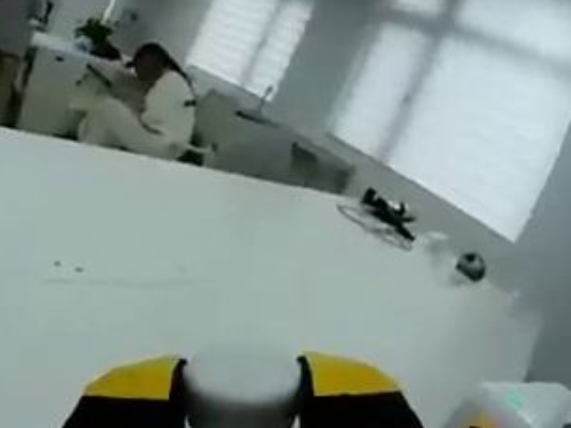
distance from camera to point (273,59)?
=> I'd say 3786 millimeters.
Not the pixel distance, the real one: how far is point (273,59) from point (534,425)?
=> About 4025 millimeters.
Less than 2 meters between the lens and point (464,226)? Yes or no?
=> No.
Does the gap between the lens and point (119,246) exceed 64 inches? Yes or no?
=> No.
